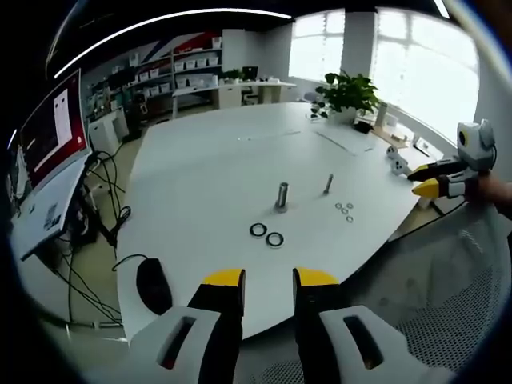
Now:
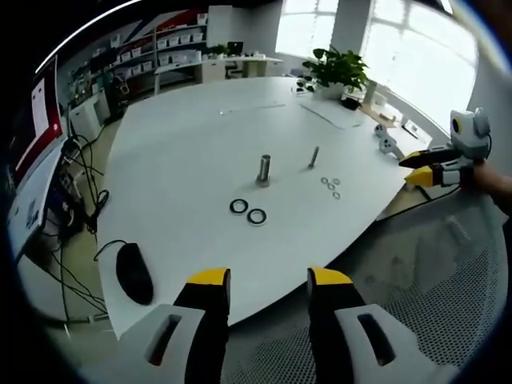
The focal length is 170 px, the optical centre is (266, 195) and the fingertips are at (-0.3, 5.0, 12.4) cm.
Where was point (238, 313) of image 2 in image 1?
[252, 328]
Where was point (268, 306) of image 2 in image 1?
[282, 321]
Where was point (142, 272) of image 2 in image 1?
[162, 285]
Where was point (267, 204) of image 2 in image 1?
[285, 228]
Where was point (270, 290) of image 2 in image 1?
[283, 308]
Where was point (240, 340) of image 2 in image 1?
[252, 353]
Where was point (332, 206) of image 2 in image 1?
[345, 230]
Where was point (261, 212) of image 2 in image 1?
[278, 236]
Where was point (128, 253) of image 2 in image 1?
[149, 267]
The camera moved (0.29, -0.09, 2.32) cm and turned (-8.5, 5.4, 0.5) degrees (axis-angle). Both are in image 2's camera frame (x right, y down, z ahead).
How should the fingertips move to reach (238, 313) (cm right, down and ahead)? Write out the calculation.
In image 1: (252, 328)
Lens distortion: too large to triangulate
Estimated depth ≈ 19.9 cm
Right of the camera ≈ -4.0 cm
Down from the camera ≈ 17.0 cm
From the fingertips = (right, down, depth) - fingertips = (-4.0, 17.0, 19.9) - (-0.3, 5.0, 12.4) = (-3.7, 12.0, 7.5) cm
Would closing now pinch that exact spot? no
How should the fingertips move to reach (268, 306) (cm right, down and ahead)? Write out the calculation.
In image 1: (282, 321)
Lens distortion: too large to triangulate
Estimated depth ≈ 21.1 cm
Right of the camera ≈ 0.3 cm
Down from the camera ≈ 16.2 cm
From the fingertips = (right, down, depth) - fingertips = (0.3, 16.2, 21.1) - (-0.3, 5.0, 12.4) = (0.6, 11.2, 8.7) cm
Would closing now pinch that exact spot? no
